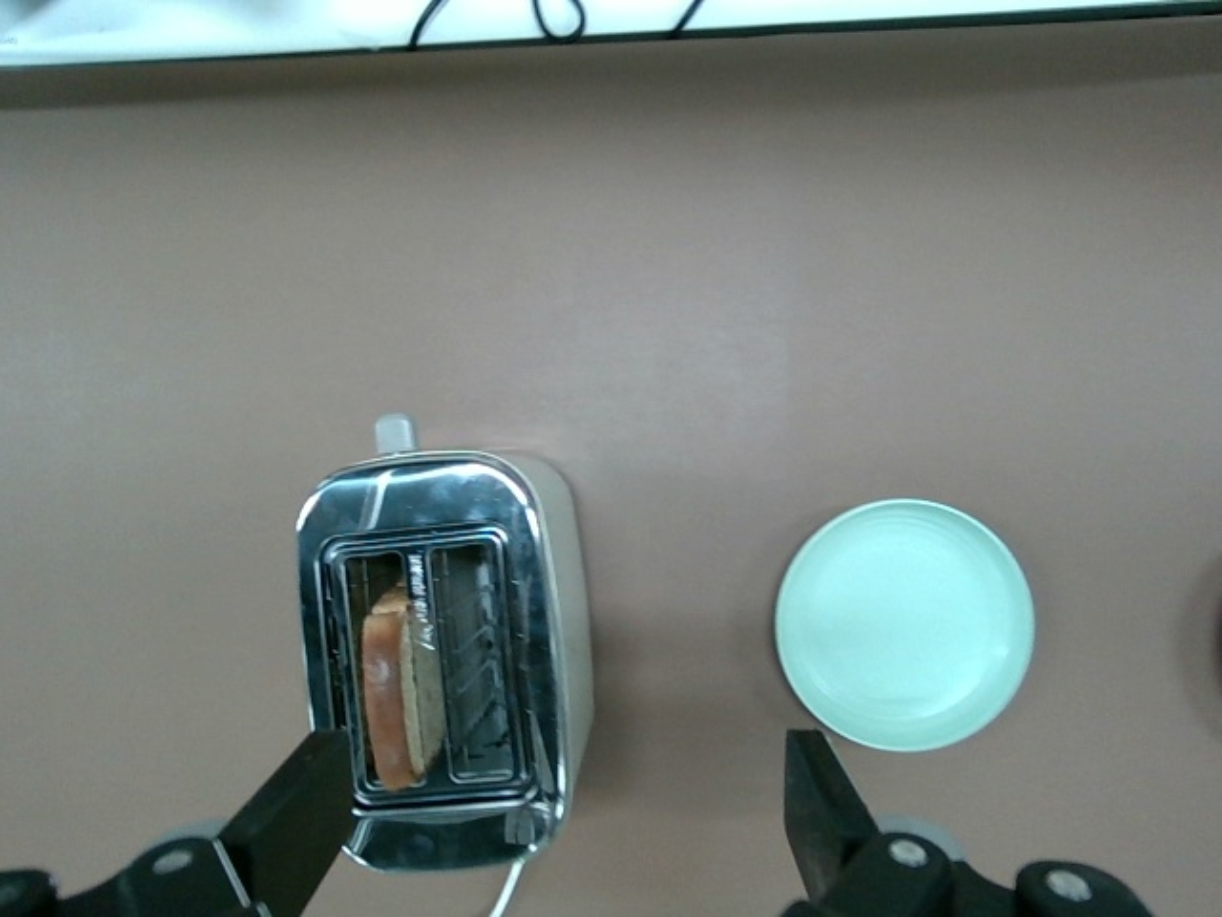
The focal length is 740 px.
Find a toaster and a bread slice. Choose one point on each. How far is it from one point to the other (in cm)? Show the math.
Toaster: pixel (468, 533), depth: about 43.3 cm
Bread slice: pixel (401, 667), depth: about 40.5 cm
Difference in the image plane: about 7.8 cm
Depth difference = 43.3 - 40.5 = 2.8 cm
Distance = sqrt(difference in the image plane^2 + depth difference^2) = sqrt(7.8^2 + 2.8^2) = 8.3 cm
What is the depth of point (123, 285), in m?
0.634
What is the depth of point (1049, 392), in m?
0.591
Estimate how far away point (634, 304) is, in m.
0.610
